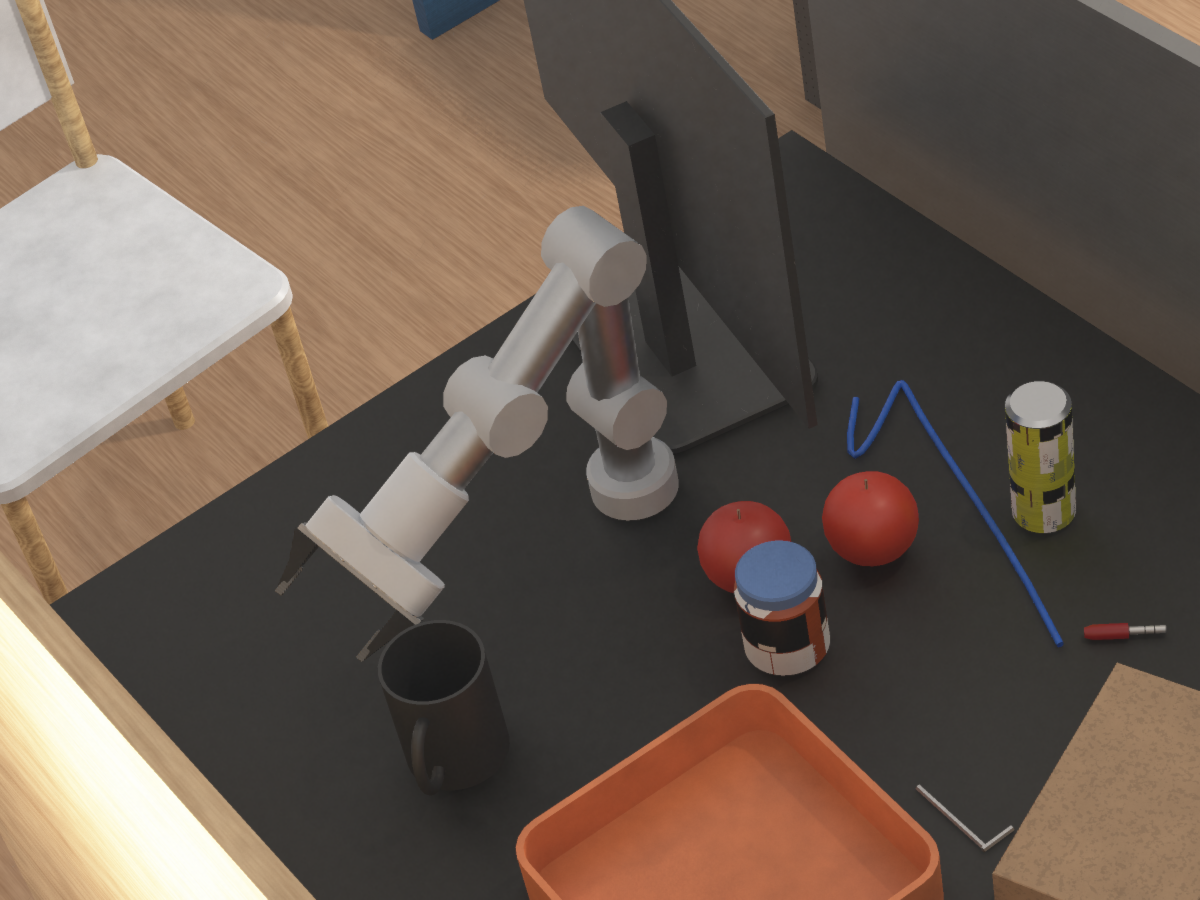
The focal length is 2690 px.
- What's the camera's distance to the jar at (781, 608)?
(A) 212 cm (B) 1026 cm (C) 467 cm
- (A) 212 cm
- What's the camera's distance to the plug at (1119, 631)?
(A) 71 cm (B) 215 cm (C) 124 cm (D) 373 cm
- (B) 215 cm
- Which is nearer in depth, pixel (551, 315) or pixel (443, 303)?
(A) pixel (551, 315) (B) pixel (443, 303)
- (A) pixel (551, 315)
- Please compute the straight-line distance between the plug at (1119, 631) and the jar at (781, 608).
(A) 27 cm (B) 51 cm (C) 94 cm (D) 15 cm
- (A) 27 cm
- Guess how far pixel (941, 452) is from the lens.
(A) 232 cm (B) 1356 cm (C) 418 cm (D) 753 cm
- (A) 232 cm
